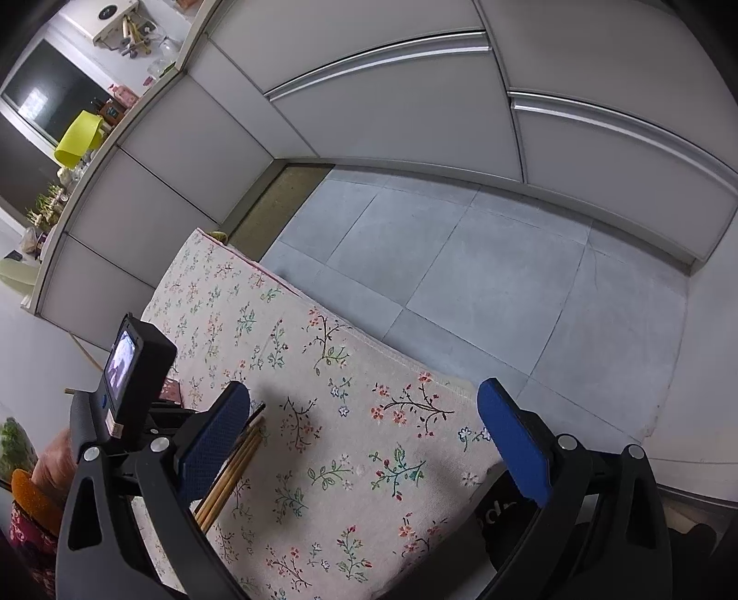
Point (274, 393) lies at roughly 26.2 cm from the camera.
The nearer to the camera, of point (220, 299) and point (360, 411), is point (360, 411).
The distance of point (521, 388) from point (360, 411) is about 35.6 cm.
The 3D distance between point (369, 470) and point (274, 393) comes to 12.6 cm.
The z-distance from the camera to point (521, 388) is 42.4 cm.
